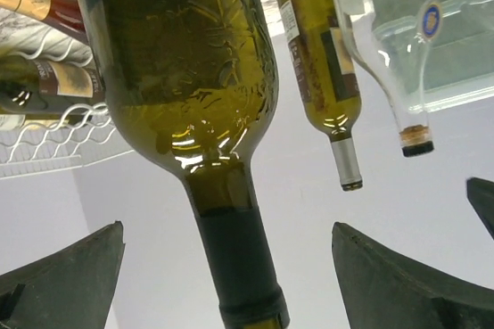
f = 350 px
Does dragging the amber wine bottle seen at <323, 64> rightward take it away from the middle of the image?
=> yes
To separate the amber wine bottle seen at <323, 64> from the gripper, is it good advice to move the amber wine bottle seen at <323, 64> toward the camera image's right?
=> yes
